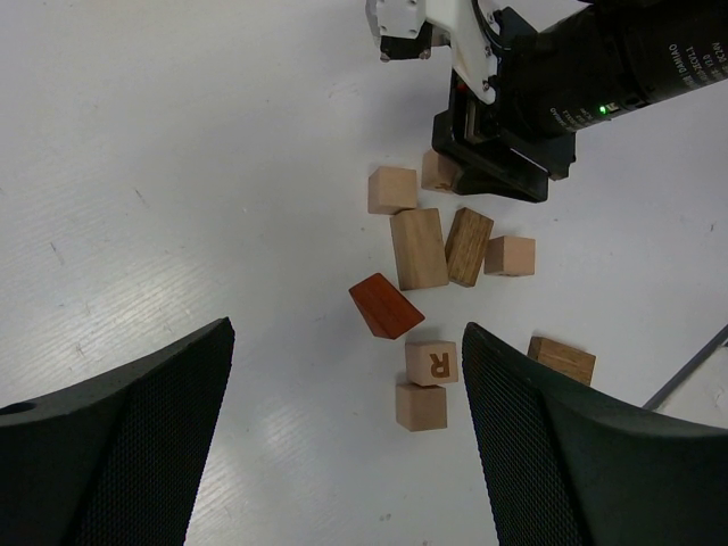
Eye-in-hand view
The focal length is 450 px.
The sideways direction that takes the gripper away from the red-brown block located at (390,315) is left.
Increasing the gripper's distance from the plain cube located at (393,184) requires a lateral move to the left.
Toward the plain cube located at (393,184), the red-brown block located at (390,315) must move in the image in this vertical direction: up.
